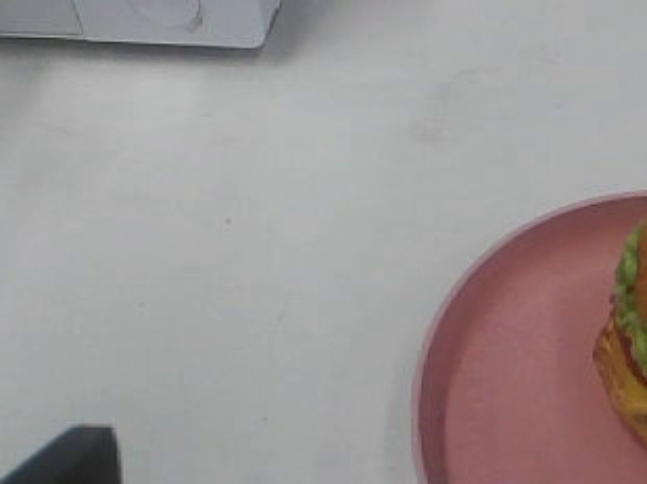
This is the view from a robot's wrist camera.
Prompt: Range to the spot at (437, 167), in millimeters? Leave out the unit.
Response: 488

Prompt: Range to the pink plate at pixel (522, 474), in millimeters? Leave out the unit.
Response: 376

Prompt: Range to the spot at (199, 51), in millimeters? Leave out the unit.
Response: 560

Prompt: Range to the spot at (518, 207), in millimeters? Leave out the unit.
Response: 467

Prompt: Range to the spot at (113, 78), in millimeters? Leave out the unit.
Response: 550

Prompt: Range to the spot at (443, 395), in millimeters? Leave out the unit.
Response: 397

